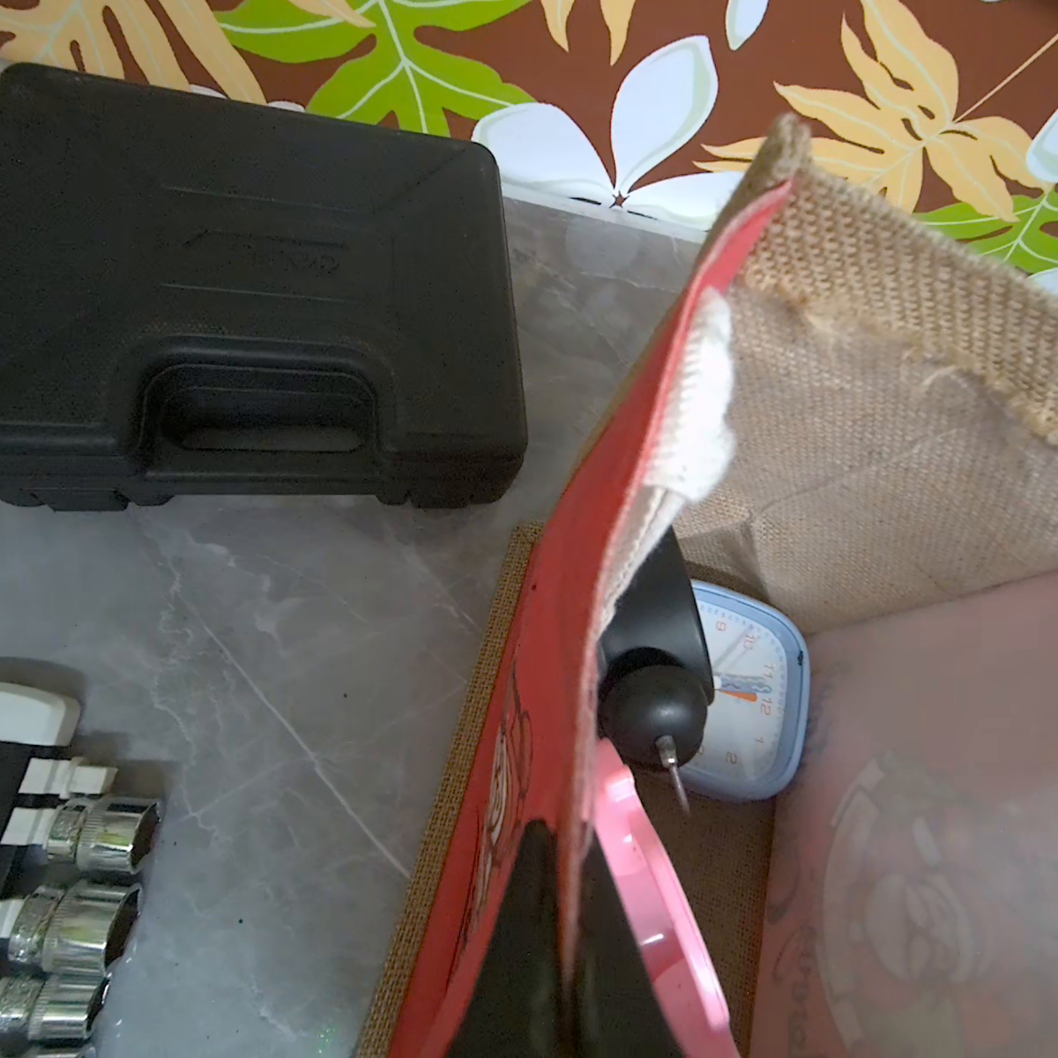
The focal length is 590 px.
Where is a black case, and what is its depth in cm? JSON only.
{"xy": [227, 314], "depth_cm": 25.5}
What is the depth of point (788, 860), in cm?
27.7
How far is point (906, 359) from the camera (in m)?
0.142
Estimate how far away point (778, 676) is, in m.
0.304
